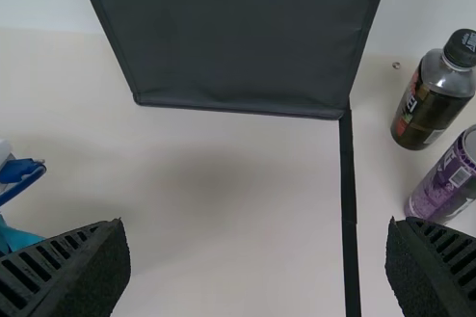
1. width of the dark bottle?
71 mm
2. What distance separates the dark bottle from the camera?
429 mm
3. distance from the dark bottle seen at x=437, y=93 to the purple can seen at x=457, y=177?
116 mm
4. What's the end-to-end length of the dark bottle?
167 mm
